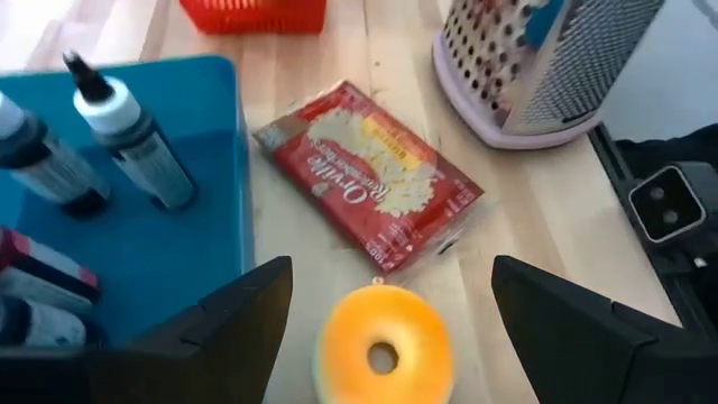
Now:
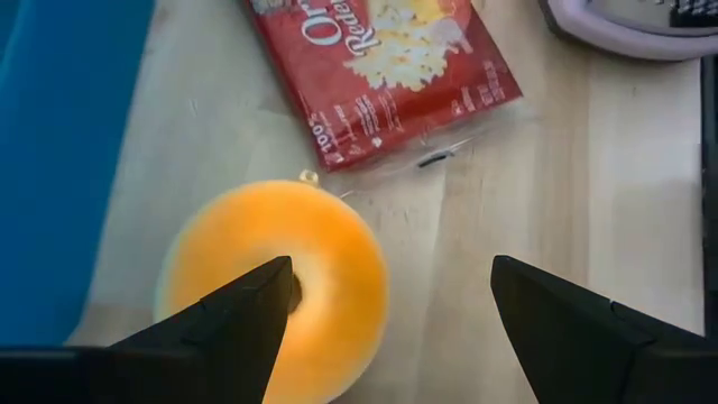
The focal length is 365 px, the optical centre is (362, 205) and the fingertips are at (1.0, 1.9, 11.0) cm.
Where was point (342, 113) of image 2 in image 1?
[384, 238]
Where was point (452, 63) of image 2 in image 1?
[436, 188]
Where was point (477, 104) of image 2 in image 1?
[460, 206]
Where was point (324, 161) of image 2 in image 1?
[383, 268]
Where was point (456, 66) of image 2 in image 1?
[438, 189]
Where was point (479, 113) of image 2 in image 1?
[463, 211]
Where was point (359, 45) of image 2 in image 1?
[379, 195]
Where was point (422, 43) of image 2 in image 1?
[414, 182]
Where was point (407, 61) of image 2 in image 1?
[409, 195]
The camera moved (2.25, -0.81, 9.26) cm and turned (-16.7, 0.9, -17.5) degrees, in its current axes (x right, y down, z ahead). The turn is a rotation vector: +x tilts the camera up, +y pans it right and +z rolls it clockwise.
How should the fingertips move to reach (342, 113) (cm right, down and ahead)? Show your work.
In image 1: (384, 238)
Lens distortion: small
With the camera's turn undone = (384, 238) rotated by (16.7, -0.9, 17.5) degrees = (384, 137)
Disparity in x = 384 − 342 = 42 px
Pixels from centre = 384 − 362 = 22 px
Depth = (focal length × move right − pixels from centre × move ahead) ÷ disparity = (365 × 2.25 − 22 × 9.26) ÷ 42 = (821.25 − 203.72) ÷ 42 = 617.53 ÷ 42 = 14.7 cm
Right of the camera = (x − centre x) × depth ÷ focal length = (342 − 362) × 14.7 ÷ 365 = -0.8 cm
Down from the camera = (y − centre y) × depth ÷ focal length = (113 − 205) × 14.7 ÷ 365 = -3.7 cm
Offset = (right, down, depth) − fingertips = (-0.8, -3.7, 14.7) − (1.0, 1.9, 11.0) = (-1.8, -5.6, 3.7) cm
If I closed now, would that point be between the fingertips? no
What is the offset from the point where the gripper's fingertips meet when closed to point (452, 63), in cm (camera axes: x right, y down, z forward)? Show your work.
In image 1: (436, 188)
Lens distortion: small
With the camera's turn undone = (436, 188) rotated by (16.7, -0.9, 17.5) degrees = (452, 103)
Disparity in y = 103 − 63 = 40 px
Pixels from centre = 103 − 205 = -102 px
Depth = (focal length × move down − pixels from centre × move ahead) ÷ disparity = (365 × (-0.81) − (-102) × 9.26) ÷ 40 = (-295.65 − (-944.52)) ÷ 40 = 648.87 ÷ 40 = 16.2 cm
Right of the camera = (x − centre x) × depth ÷ focal length = (452 − 362) × 16.2 ÷ 365 = 4.0 cm
Down from the camera = (y − centre y) × depth ÷ focal length = (63 − 205) × 16.2 ÷ 365 = -6.3 cm
Offset = (right, down, depth) − fingertips = (4.0, -6.3, 16.2) − (1.0, 1.9, 11.0) = (3.0, -8.2, 5.2) cm
If I closed now, would that point be between the fingertips? no
